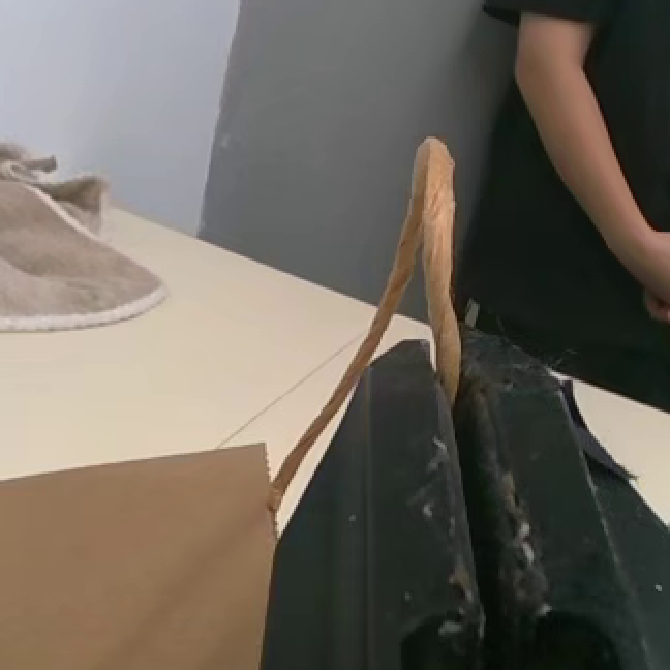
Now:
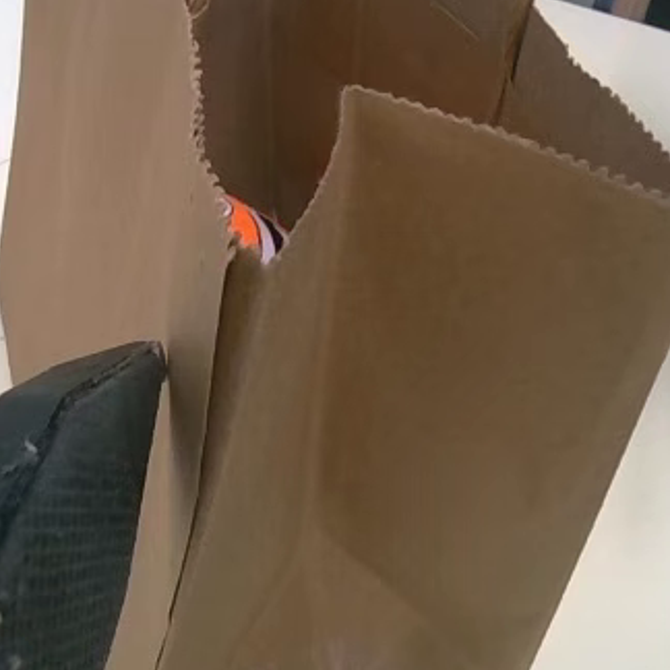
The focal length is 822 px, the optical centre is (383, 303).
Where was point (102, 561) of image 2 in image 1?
on the gripper
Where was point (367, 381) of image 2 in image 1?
out of view
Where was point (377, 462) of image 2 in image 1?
out of view
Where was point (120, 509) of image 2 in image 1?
on the gripper
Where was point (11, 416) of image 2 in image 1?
on the gripper
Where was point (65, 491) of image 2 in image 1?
on the gripper
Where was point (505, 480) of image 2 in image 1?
out of view
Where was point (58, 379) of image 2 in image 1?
on the gripper
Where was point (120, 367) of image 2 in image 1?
on the gripper
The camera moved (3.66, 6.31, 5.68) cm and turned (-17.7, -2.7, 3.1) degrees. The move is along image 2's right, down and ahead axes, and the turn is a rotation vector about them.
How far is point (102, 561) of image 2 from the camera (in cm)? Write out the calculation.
Match in image 1: it moves with the camera, so can't triangulate
Estimated depth ≈ 7.7 cm
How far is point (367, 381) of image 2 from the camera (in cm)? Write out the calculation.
Match in image 1: out of view, so can't triangulate
Estimated depth ≈ 13.1 cm
